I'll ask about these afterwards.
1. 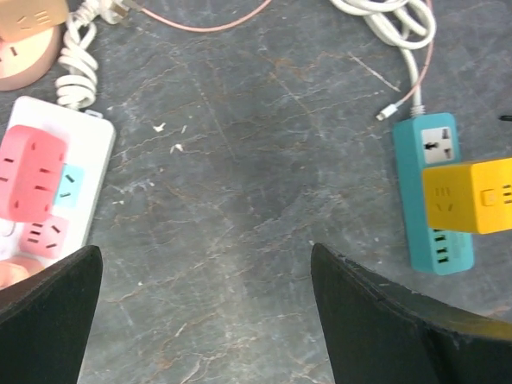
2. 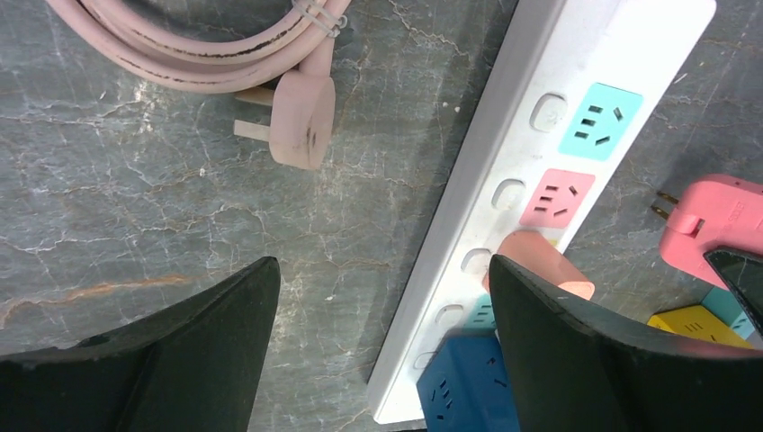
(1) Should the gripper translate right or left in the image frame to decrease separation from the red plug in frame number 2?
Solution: right
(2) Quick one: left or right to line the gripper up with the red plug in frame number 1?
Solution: left
